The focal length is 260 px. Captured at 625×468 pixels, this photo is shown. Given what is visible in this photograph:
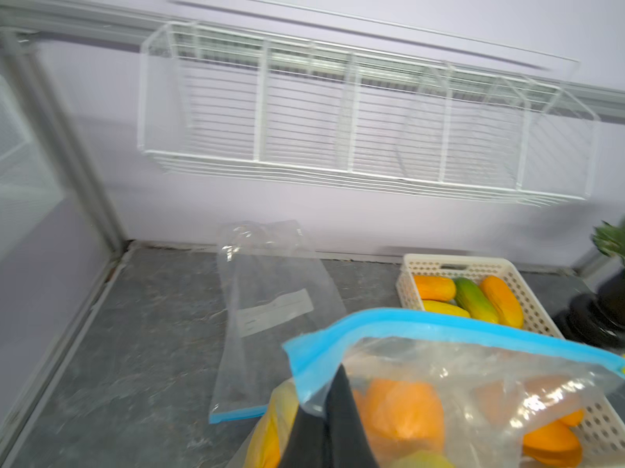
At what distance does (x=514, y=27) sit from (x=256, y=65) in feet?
1.20

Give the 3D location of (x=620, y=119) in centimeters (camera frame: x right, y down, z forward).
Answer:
(55.2, -19.2, 45.2)

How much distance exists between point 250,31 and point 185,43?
8.7cm

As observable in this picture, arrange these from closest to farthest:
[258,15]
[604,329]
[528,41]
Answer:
[258,15]
[528,41]
[604,329]

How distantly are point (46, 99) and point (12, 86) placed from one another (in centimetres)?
3.2

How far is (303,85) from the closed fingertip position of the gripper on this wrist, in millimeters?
402

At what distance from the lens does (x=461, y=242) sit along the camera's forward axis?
0.65m

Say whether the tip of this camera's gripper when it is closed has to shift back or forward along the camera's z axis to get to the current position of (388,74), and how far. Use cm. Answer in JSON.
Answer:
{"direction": "forward", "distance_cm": 27.9}

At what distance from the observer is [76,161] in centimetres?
45.8

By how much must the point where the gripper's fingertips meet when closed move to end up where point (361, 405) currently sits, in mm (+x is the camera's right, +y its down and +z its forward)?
(18, 17, 13)

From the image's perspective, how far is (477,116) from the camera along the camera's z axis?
0.43 meters

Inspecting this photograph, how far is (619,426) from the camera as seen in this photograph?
1.210ft

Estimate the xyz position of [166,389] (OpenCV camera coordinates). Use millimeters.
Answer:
(-220, 221, 406)

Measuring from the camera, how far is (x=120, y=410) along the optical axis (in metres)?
0.38

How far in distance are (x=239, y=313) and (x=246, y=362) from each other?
3.35 inches

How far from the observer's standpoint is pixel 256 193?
0.53m

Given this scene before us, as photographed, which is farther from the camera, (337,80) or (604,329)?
(604,329)

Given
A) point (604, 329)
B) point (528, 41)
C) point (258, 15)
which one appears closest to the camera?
point (258, 15)

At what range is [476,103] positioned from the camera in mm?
414

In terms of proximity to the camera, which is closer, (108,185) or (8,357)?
(8,357)

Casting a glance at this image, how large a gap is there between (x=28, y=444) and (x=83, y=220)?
0.32m

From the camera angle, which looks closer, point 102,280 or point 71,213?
point 71,213

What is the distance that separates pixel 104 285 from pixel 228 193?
289 millimetres

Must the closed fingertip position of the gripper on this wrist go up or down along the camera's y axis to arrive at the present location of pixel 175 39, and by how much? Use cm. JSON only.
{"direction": "up", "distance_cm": 28.8}

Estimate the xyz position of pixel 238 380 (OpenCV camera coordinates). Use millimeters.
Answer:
(-117, 219, 424)

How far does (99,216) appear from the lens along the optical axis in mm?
524

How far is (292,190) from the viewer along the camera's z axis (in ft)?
1.75
